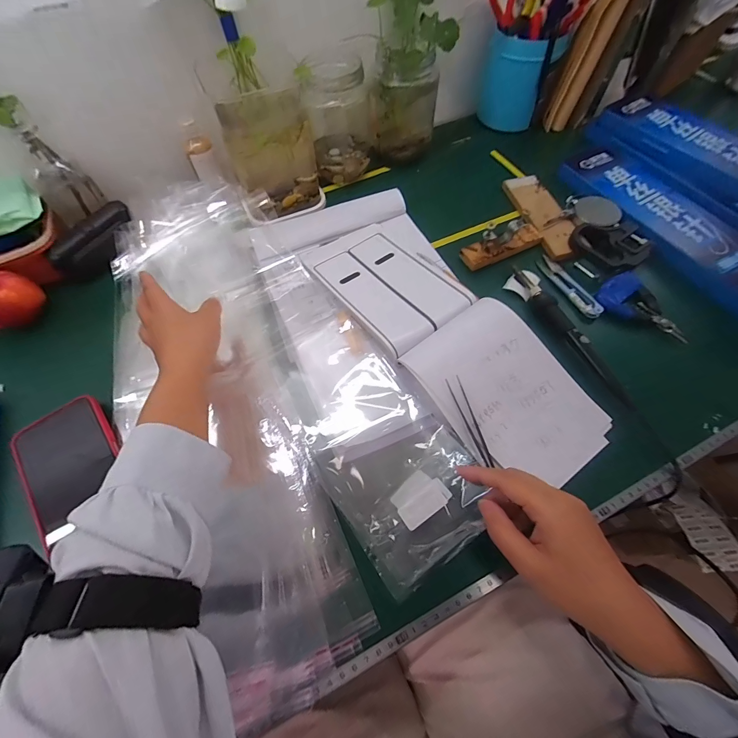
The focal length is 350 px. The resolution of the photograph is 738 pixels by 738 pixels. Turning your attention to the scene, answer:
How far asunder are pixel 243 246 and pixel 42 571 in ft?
1.212

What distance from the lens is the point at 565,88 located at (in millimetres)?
561

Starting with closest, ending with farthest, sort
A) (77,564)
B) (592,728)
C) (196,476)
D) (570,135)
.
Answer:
(77,564), (196,476), (592,728), (570,135)

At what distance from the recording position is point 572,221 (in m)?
0.466

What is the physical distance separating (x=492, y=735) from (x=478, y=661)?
0.055 meters

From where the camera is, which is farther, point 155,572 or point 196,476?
point 196,476

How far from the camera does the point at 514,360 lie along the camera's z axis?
33.9 centimetres

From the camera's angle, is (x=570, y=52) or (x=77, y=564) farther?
(x=570, y=52)

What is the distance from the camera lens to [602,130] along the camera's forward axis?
535 mm

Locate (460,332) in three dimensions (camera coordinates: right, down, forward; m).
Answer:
(0.092, -0.037, 0.352)

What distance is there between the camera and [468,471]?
28.2 centimetres

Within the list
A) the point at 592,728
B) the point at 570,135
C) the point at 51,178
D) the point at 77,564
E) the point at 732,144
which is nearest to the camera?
the point at 77,564

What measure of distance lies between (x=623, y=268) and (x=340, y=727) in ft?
1.877

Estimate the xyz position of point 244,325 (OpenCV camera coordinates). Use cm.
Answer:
(-14.6, -5.1, 40.5)

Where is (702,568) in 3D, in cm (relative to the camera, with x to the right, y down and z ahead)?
(63.1, 37.7, 65.7)

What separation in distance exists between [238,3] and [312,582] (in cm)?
53.9

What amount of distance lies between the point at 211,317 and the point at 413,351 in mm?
199

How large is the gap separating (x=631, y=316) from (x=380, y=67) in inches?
18.09

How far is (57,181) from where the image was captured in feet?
1.332

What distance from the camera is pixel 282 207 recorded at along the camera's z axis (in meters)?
0.494

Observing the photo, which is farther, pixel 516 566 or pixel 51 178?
pixel 51 178

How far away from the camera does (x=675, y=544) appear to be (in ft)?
2.246

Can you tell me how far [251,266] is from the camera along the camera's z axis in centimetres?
44.9
